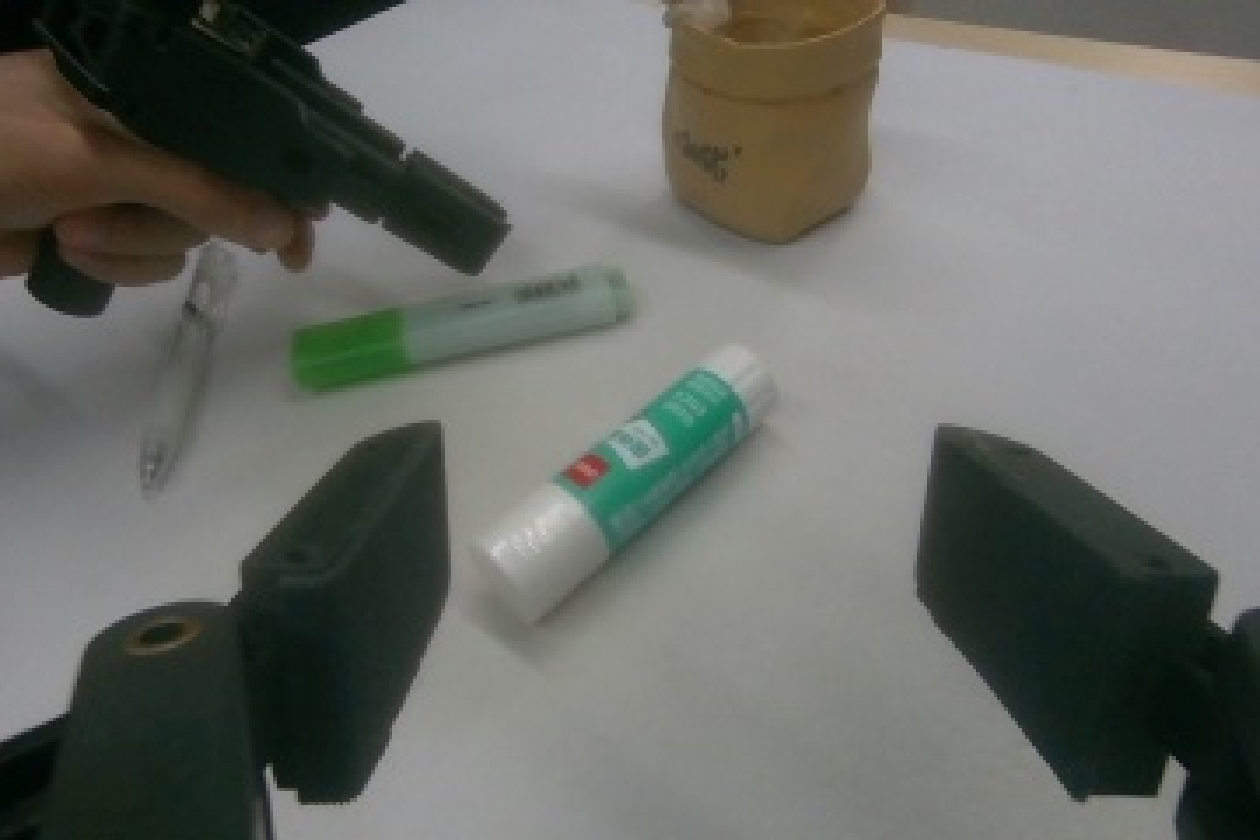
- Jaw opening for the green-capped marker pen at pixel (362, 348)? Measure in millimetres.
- About 22 millimetres
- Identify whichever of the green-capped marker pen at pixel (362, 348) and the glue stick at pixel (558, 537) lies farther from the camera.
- The green-capped marker pen
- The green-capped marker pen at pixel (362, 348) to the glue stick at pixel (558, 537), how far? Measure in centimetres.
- About 12.2 centimetres
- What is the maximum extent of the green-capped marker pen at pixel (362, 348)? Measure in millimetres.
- About 121 millimetres
